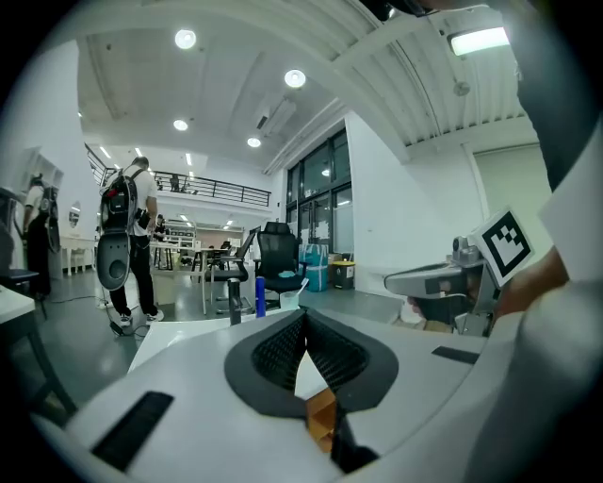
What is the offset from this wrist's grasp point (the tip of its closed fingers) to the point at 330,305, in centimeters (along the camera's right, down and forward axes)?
(38.3, 84.8, 175.9)

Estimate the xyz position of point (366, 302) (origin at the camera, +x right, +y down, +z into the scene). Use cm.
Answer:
(97.7, 93.1, 194.5)

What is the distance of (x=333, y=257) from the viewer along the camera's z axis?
3.109 metres

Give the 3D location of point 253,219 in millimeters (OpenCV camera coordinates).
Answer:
(-2217, -985, 6310)

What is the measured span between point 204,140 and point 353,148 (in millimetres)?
5581

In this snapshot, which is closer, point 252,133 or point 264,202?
point 252,133

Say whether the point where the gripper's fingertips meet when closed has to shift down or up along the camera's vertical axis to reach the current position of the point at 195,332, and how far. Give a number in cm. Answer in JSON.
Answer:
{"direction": "down", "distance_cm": 23.7}

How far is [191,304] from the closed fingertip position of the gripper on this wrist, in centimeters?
209.2

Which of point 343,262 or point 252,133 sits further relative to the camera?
point 252,133

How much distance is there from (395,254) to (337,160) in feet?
10.381

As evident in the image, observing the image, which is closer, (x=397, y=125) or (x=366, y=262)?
(x=397, y=125)

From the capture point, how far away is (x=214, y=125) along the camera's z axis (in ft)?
12.643

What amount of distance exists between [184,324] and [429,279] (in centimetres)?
64.6

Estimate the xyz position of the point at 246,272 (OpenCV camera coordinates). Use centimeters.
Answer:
(-67.0, 37.8, 162.4)

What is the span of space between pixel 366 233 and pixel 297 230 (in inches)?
109.12

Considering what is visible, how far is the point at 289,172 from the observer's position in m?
5.785

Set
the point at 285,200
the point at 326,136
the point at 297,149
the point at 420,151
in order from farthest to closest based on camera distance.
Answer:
the point at 285,200 → the point at 297,149 → the point at 326,136 → the point at 420,151

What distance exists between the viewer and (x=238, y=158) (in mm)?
5514

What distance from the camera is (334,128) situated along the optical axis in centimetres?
361.7

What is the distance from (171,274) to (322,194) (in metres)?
4.002

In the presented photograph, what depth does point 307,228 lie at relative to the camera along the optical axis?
462.6 cm

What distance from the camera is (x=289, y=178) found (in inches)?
227.07

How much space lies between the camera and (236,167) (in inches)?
218.17

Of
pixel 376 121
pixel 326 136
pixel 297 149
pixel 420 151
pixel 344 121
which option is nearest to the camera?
pixel 376 121

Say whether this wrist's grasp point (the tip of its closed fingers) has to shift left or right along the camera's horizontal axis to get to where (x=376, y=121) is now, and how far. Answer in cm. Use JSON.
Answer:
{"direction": "right", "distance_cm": 90.2}

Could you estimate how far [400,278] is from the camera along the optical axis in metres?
0.160

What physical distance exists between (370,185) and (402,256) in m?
1.500
